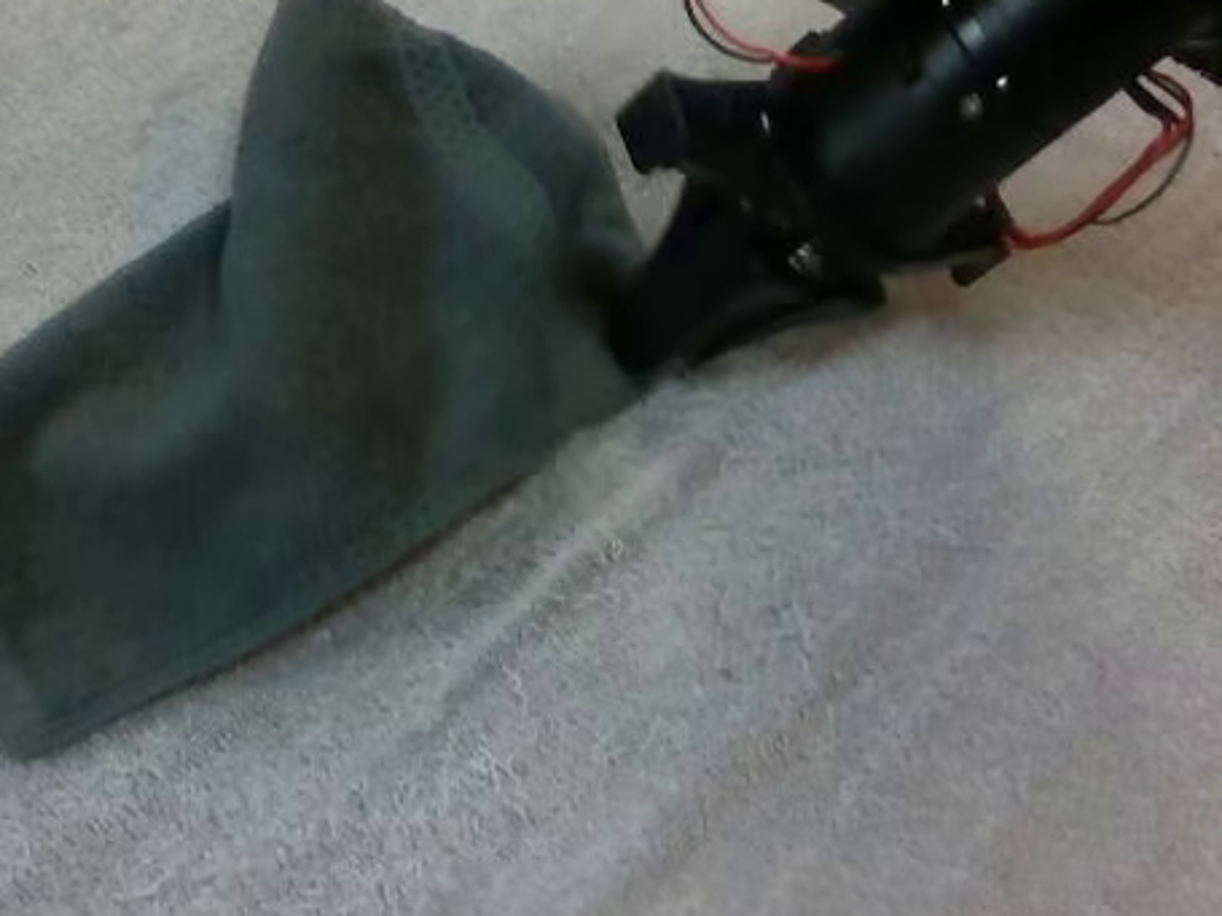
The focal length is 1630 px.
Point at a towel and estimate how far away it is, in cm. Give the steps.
Pixel: (280, 401)
Edge pixels: (6, 744), (541, 93)
Span in pixels = √((541 - 6)² + (744 - 93)²) = 843 px
Physical span ≈ 24.2 cm
Depth = focal length · physical span / span in pixels = 1630 · 24.2 / 843 = 46.8 cm
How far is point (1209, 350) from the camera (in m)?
0.51
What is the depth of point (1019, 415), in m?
0.50
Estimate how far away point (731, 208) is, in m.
0.43
